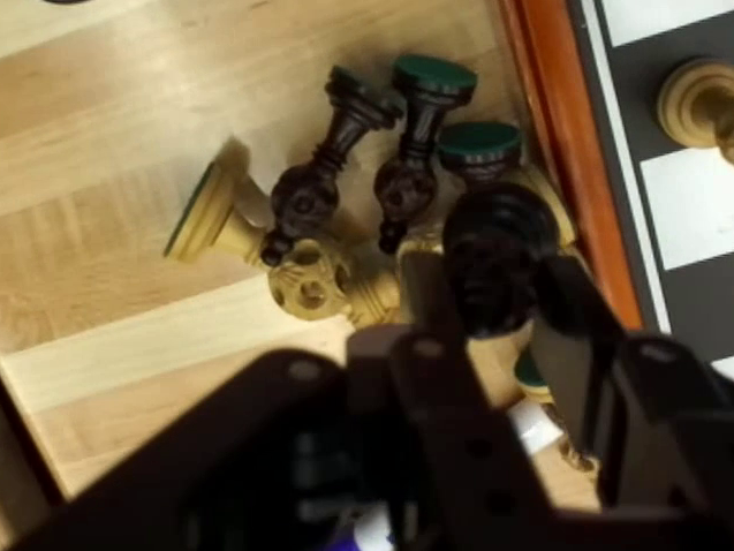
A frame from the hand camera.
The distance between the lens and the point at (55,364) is 33.1 centimeters.
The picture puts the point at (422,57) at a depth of 27.7 centimeters.
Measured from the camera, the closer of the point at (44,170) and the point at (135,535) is the point at (135,535).
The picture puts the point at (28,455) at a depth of 37.8 centimeters.
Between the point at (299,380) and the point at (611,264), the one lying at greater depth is the point at (611,264).
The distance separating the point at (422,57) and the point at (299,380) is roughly 18.5 centimeters.
